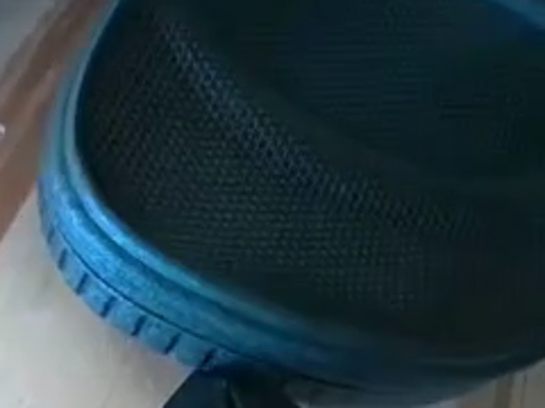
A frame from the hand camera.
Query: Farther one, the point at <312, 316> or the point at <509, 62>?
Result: the point at <509, 62>
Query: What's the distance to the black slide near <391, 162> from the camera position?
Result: 11.8 cm
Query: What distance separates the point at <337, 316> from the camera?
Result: 10.5 cm
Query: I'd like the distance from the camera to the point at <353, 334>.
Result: 10.4 cm
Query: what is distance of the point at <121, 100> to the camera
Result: 10.9 cm
